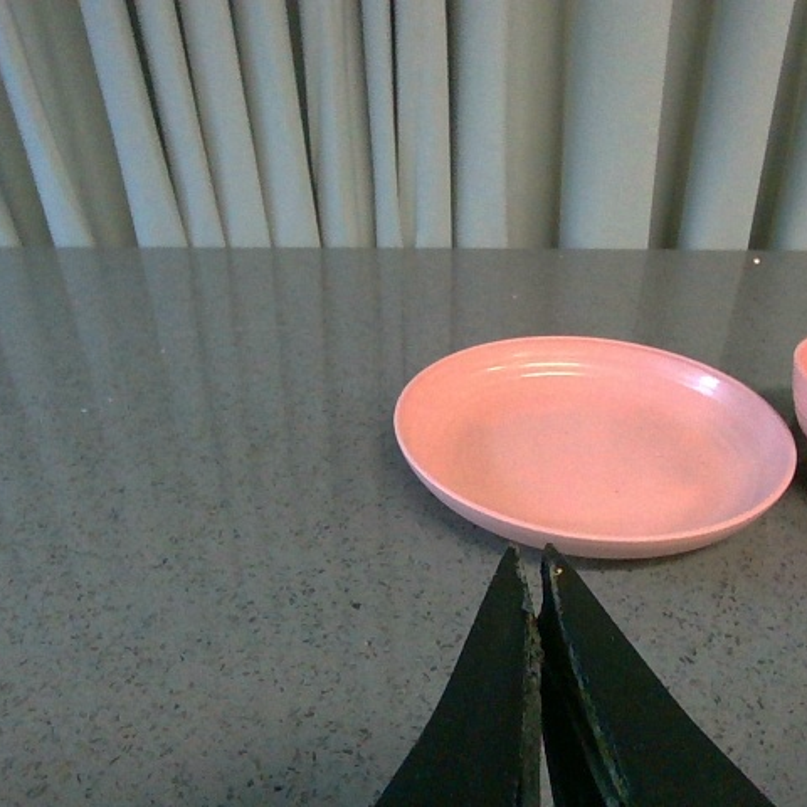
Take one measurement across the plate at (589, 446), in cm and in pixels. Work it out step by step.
Physical size ≈ 18.0 cm
Edges: (394, 422), (791, 472)
Apparent size = sqrt((791 - 394)^2 + (472 - 422)^2) = 400 px
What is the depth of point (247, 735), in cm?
20.7
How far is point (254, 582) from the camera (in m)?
0.268
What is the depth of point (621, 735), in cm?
6.4
